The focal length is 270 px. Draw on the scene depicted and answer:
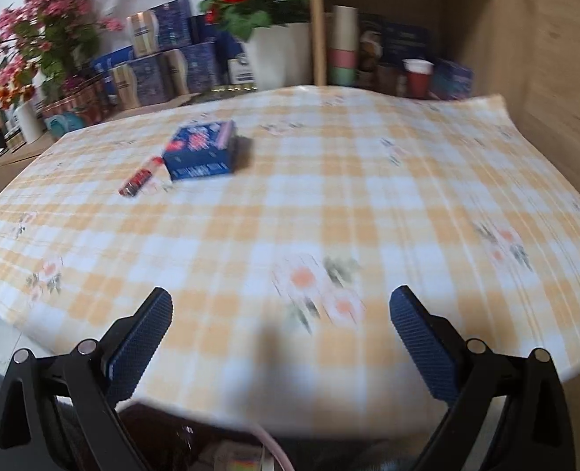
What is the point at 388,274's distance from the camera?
19.9 cm

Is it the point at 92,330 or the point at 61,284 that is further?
the point at 61,284

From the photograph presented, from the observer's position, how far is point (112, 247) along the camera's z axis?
0.766 feet

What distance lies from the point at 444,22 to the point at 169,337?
1009mm

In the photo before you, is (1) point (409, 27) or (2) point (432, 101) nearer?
(2) point (432, 101)

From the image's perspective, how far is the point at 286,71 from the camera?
0.533 metres

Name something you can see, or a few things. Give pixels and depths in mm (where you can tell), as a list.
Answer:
- brown bin [281,457]
- plaid tablecloth [370,206]: 259 mm
- small red lighter [139,182]: 306 mm
- blue box [202,150]: 286 mm

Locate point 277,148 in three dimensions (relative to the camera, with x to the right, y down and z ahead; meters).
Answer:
(-0.016, -0.117, 0.355)

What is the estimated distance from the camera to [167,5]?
52.2 centimetres

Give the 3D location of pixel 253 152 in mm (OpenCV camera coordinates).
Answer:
(-48, -110, 349)

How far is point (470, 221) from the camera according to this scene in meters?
0.233

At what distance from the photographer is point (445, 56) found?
62.1 cm

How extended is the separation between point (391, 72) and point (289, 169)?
0.458m

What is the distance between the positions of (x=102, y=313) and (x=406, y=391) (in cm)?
22.9

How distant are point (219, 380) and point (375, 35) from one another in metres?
0.811

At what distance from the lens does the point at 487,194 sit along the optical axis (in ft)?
0.863

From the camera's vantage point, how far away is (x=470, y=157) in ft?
1.067

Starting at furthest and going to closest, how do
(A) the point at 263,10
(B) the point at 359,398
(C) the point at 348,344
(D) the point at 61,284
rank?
(A) the point at 263,10 → (D) the point at 61,284 → (C) the point at 348,344 → (B) the point at 359,398
